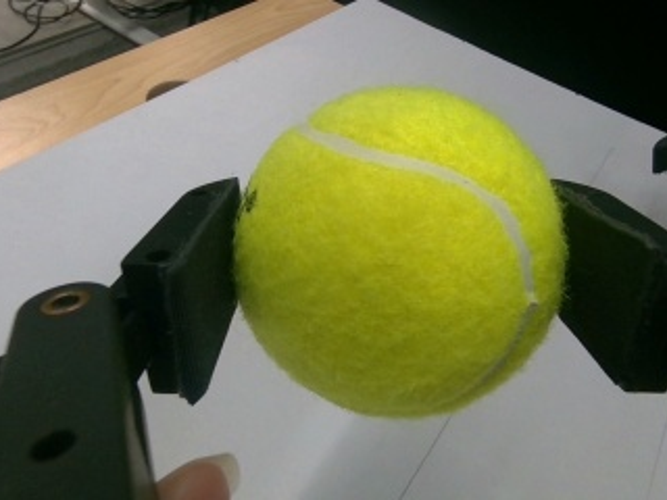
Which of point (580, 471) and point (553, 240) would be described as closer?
point (553, 240)

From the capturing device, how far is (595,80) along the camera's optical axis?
639 mm

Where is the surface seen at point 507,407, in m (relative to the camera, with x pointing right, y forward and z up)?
(0.087, 0.221, -0.079)

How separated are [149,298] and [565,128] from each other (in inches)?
15.74

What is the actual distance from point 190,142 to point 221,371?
17.5 centimetres

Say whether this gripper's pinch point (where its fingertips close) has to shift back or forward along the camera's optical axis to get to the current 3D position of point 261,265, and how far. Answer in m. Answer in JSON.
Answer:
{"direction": "back", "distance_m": 0.037}

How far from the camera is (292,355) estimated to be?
0.071 metres

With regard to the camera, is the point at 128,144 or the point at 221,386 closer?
the point at 221,386

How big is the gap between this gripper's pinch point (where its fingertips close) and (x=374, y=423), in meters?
0.136

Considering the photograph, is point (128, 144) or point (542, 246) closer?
point (542, 246)

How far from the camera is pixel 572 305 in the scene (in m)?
0.093

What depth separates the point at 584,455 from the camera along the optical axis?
209 millimetres

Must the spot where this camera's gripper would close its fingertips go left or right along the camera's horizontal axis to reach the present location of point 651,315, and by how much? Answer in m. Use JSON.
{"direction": "right", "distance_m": 0.043}

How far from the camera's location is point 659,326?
75mm

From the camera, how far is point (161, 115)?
340mm

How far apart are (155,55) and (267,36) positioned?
11.3 cm

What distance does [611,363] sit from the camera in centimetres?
8.2

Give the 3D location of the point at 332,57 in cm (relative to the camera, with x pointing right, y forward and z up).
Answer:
(0.0, 41.4, 17.7)

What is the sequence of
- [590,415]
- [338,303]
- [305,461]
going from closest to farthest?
[338,303]
[305,461]
[590,415]

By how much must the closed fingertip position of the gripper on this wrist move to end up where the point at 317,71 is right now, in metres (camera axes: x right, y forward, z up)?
(-0.025, 0.288, 0.151)

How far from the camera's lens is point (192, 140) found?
325mm

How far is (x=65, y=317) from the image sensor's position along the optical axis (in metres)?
0.071

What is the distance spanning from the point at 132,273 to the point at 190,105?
0.308 meters

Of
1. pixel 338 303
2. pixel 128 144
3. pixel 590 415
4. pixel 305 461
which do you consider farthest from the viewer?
pixel 128 144

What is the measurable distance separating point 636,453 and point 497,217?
0.733ft

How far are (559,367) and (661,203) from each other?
0.616ft

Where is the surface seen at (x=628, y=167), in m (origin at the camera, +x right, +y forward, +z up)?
(0.241, 0.353, 0.067)
